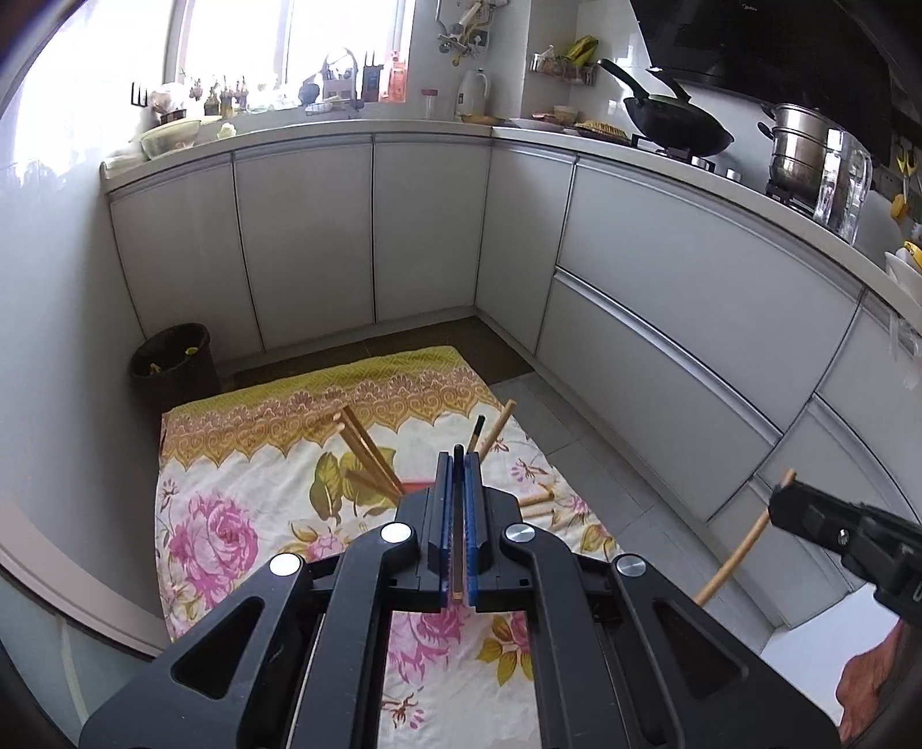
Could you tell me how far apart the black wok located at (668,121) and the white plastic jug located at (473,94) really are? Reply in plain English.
I'd say 94.7 cm.
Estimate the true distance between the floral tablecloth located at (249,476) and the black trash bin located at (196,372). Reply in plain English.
Approximately 45.6 cm.
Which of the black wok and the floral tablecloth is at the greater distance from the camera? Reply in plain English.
My answer is the black wok.
